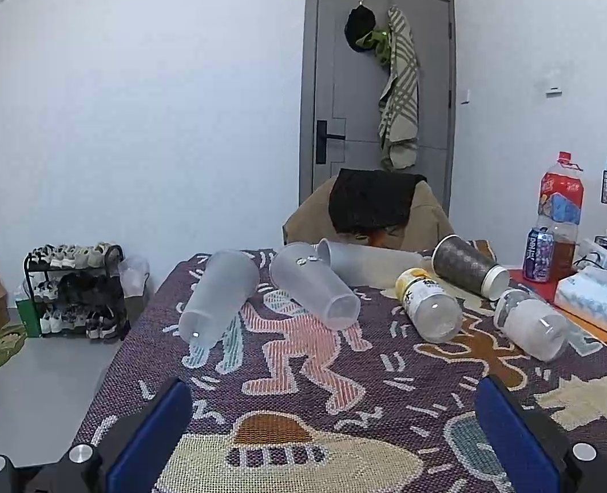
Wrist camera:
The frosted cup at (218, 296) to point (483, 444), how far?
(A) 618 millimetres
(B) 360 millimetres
B
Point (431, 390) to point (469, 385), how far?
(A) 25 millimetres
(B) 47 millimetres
B
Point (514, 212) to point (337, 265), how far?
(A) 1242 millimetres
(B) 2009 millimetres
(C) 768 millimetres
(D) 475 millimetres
A
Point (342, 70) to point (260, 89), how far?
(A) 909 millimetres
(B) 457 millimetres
B
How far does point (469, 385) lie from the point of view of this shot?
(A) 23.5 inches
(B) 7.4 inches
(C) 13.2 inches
C
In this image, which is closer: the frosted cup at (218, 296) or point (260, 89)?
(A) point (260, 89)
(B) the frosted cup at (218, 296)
B
